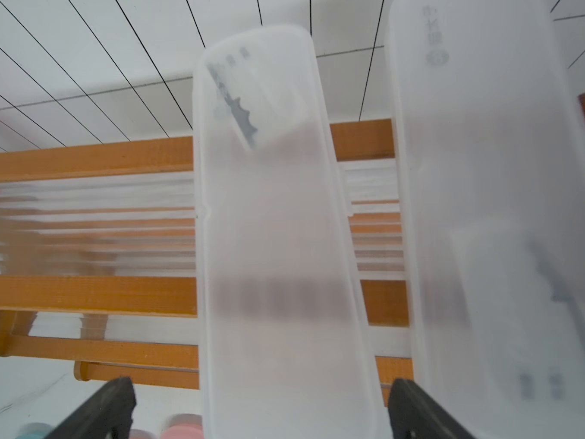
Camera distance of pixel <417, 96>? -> 15.9 centimetres.
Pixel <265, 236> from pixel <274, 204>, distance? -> 1.7 centimetres.
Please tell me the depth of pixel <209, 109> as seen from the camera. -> 17.1 centimetres.
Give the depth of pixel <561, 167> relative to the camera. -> 14.1 centimetres.
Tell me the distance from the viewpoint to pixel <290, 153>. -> 15.9 centimetres.
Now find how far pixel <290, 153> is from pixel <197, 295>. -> 8.5 centimetres.
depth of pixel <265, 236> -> 14.8 centimetres.
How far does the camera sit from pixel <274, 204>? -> 15.2 centimetres.
